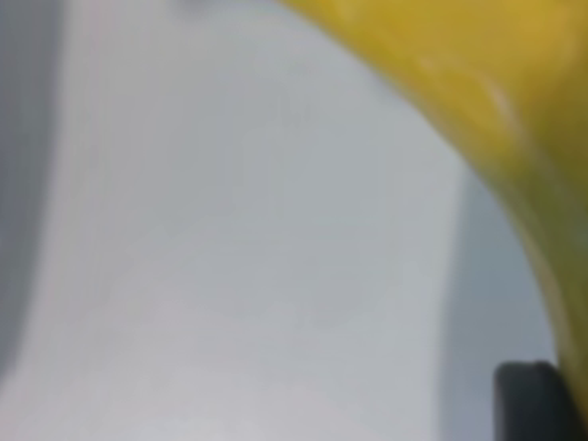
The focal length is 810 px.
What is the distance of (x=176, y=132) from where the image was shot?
0.555 feet

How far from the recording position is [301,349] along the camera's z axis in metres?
0.177

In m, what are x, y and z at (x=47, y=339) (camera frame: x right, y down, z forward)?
(-0.050, 0.024, 0.172)

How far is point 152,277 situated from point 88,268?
1.3cm

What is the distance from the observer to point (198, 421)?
177 mm

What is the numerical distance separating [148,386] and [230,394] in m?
0.017

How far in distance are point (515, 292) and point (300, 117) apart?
0.194ft

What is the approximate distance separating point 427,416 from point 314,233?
0.150 feet

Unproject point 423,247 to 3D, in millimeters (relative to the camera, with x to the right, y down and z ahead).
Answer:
(28, 6, 175)

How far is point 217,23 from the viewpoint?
0.549ft

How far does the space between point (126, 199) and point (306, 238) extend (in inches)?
1.50

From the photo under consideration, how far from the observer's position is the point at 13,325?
17.2 centimetres

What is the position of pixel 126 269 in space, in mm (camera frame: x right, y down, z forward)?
(-34, 10, 172)

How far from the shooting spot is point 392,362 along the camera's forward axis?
177 mm

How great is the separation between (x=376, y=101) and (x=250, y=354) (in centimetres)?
6.0

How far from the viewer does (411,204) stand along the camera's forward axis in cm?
17.4

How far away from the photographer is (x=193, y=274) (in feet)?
0.569

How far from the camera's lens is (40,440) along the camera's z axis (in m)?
0.175
